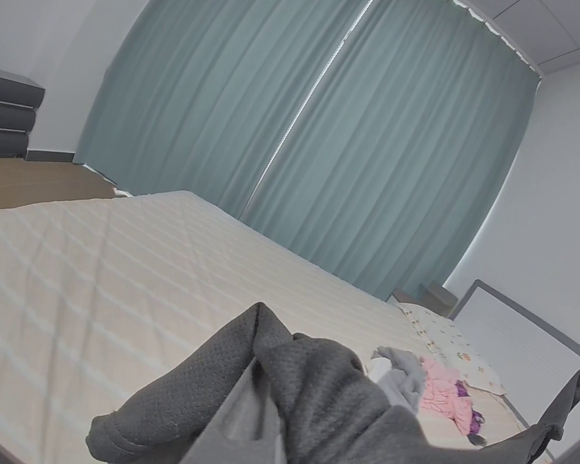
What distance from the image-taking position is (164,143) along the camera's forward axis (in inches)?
62.11

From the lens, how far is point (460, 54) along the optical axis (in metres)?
1.348

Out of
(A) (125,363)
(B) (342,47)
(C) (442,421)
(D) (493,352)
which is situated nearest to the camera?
(A) (125,363)

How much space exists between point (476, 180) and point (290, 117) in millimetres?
1511

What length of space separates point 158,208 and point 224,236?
0.301m

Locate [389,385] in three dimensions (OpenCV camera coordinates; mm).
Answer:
(265, 411, 549)

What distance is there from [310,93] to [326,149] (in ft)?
1.325

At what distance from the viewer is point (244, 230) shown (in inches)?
50.16

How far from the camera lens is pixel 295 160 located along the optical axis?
5.178ft

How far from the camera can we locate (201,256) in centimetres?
75.8

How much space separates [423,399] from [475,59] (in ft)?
7.584

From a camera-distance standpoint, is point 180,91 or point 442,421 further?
point 180,91

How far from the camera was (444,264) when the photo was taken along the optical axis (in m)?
1.744

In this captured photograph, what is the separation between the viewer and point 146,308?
428 millimetres

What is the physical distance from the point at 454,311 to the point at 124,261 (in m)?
1.897

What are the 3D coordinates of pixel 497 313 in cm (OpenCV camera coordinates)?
(125.1, 50.2, 112.9)

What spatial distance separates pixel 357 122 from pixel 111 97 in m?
1.936

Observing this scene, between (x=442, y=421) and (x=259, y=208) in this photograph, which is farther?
(x=259, y=208)

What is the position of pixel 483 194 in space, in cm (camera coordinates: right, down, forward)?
(155.1, -29.2, 158.7)

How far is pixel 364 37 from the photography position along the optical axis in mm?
1362

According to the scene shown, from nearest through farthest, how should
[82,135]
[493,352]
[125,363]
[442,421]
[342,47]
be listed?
[125,363] < [442,421] < [493,352] < [342,47] < [82,135]

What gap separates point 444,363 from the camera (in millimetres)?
891
